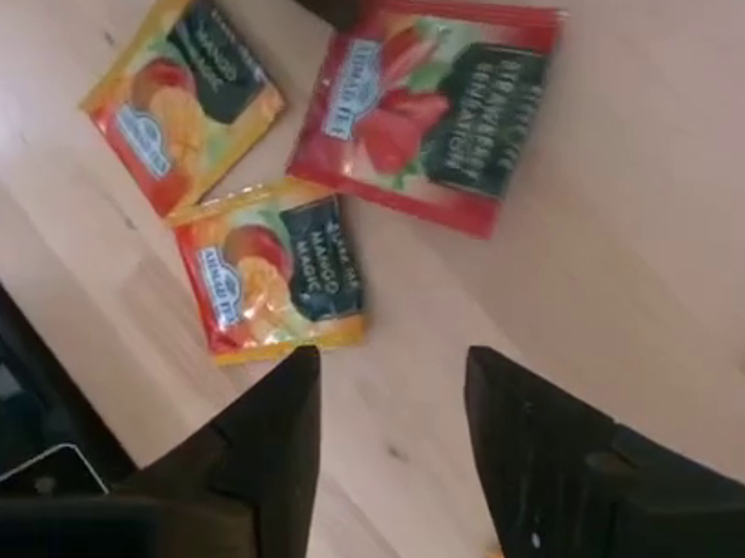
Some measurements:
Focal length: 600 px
Sideways move to line up with the orange tea sachet at pixel (264,246), please.
left 1.7 in
What's the approach distance from the fingertips to the orange tea sachet at pixel (264,246)?
4.7 in
